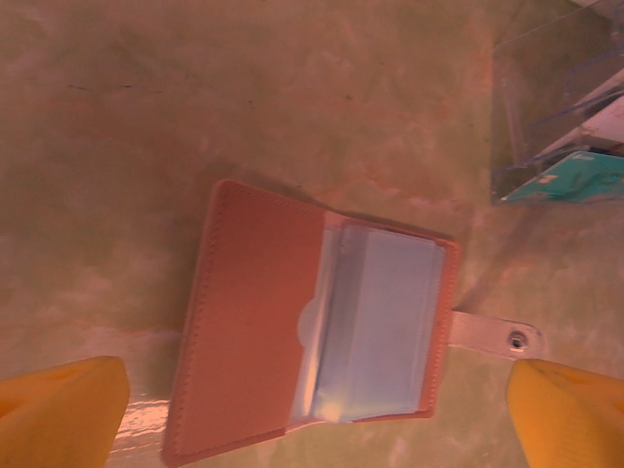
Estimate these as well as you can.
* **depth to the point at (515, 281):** 265 mm
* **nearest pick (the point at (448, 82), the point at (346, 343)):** the point at (346, 343)
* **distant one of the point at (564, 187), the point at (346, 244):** the point at (564, 187)
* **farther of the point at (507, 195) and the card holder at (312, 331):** the point at (507, 195)
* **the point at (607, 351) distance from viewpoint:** 330 mm
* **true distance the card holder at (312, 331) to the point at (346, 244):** 46 mm
